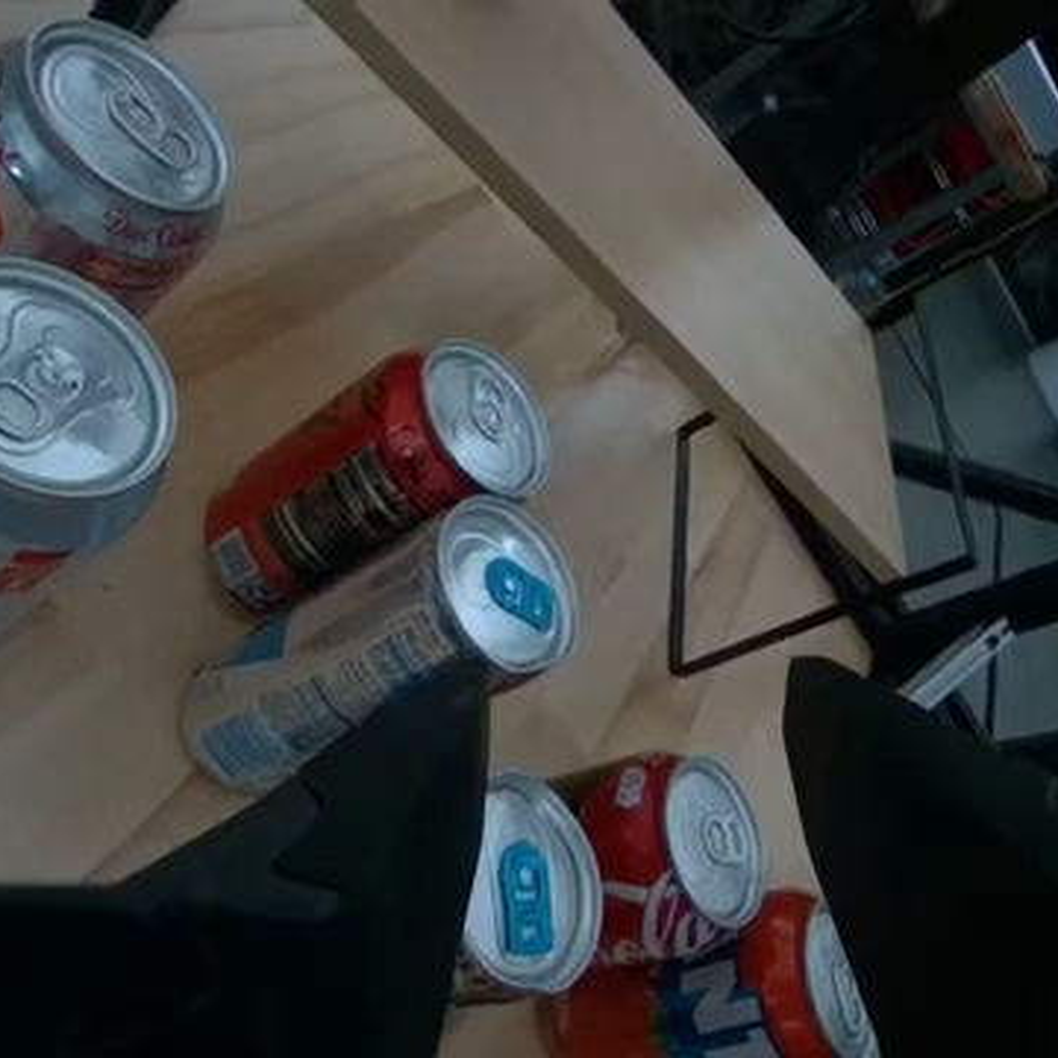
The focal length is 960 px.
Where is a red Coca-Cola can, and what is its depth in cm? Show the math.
Position in the image: (671, 821)
Edge pixels: (662, 752), (687, 953)
Apparent size = sqrt((687 - 662)^2 + (953 - 752)^2) = 203 px
True size ≈ 6.2 cm
Depth = focal length * true size / apparent size = 960 * 6.2 / 203 = 29.3 cm
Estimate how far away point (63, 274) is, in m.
0.204
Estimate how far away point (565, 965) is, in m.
0.221
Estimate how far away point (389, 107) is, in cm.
55.2
